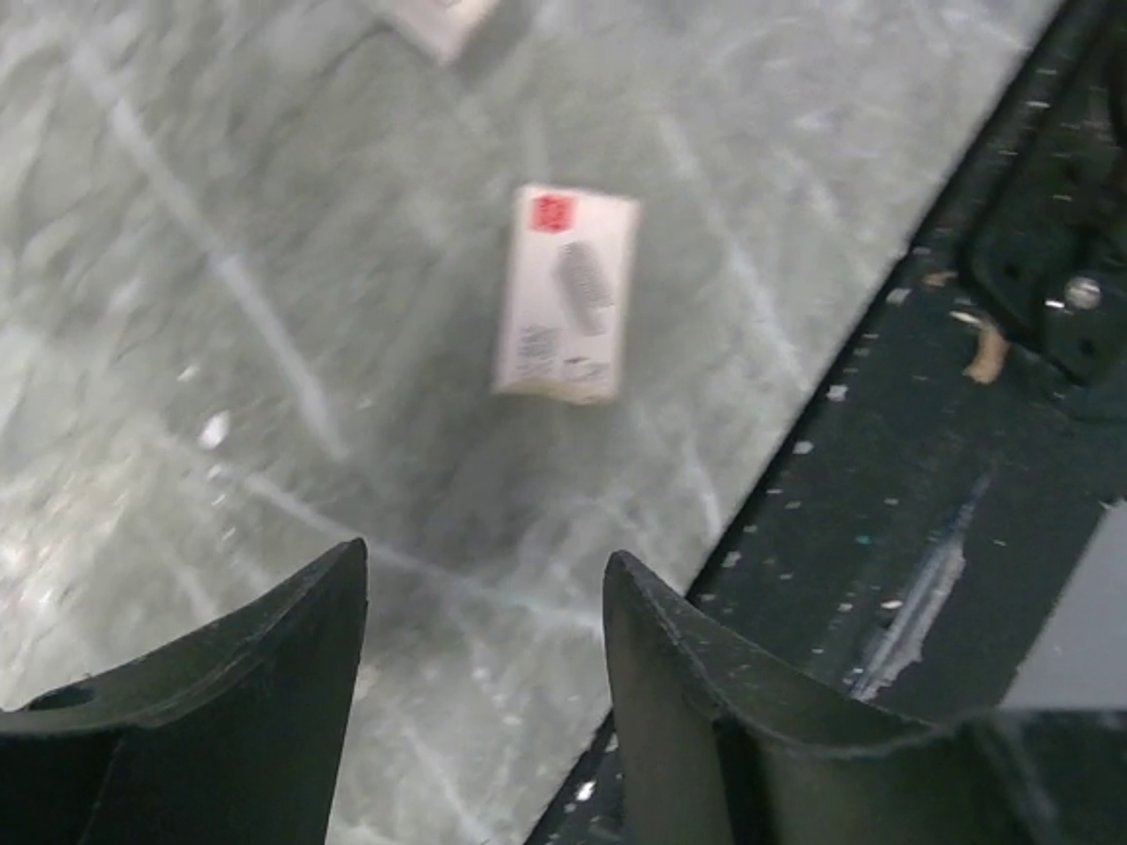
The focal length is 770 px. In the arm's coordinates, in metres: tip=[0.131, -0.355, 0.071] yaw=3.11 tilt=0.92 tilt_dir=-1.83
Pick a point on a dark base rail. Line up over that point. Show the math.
Dark base rail: pixel (947, 507)
Spot straight below the gripper: (431, 540)
Offset right in the image ≈ 0.168 m
Offset up in the image ≈ 0.008 m
Image right, in the arm's axes = (cos(yaw), sin(yaw)) = (cos(3.11), sin(3.11)) = (-1.000, 0.032)
Image up, in the arm's axes = (-sin(yaw), cos(yaw)) = (-0.032, -1.000)
Move = offset right * image right + offset up * image up = 0.168 * (-1.000, 0.032) + 0.008 * (-0.032, -1.000) = (-0.168, -0.003) m
Target = tip + move = (0.131, -0.355) + (-0.168, -0.003) = (-0.037, -0.358) m
Length of the move = sqrt((-0.168)^2 + (-0.003)^2) = 0.168 m
Lined up to begin with (within 0.02 m)? 0.168 >= 0.02, so no
